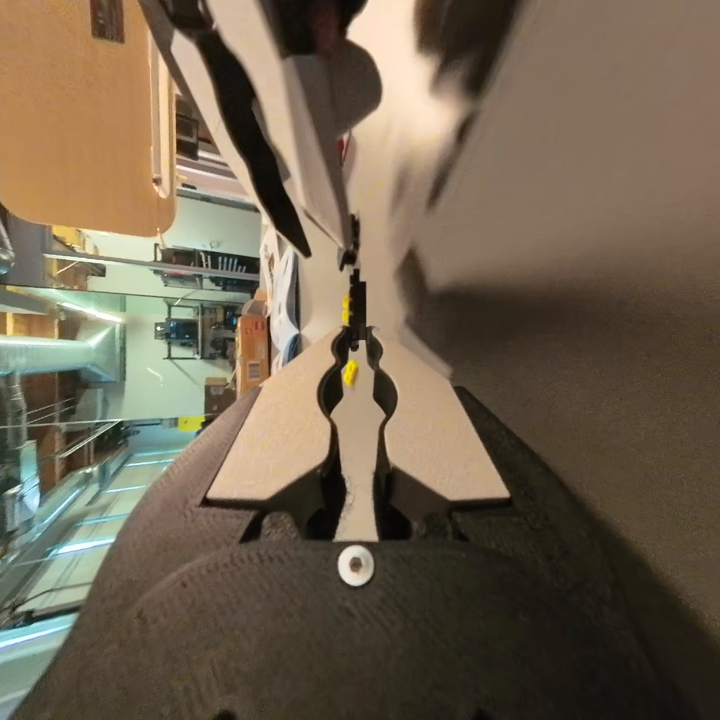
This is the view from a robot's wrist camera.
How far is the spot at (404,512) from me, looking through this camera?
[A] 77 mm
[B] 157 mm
A

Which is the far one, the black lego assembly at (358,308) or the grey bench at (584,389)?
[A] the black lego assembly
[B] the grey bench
A

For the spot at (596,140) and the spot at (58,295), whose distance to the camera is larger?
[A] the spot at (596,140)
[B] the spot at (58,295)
B

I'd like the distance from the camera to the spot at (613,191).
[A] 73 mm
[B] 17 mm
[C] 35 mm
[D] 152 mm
A

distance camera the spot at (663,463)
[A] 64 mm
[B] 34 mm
A

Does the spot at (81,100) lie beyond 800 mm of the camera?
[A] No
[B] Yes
A

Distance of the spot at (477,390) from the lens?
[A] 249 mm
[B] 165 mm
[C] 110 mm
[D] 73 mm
C

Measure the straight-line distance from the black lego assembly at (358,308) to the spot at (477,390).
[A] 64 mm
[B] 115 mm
A

